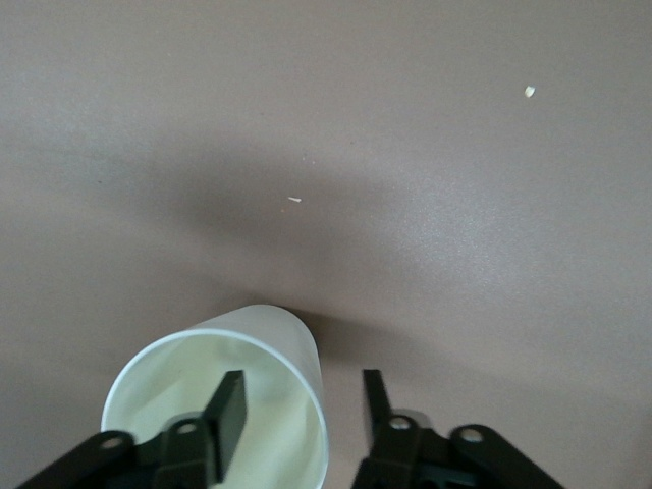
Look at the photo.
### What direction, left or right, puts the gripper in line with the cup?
Left

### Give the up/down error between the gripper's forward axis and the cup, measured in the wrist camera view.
4 millimeters up

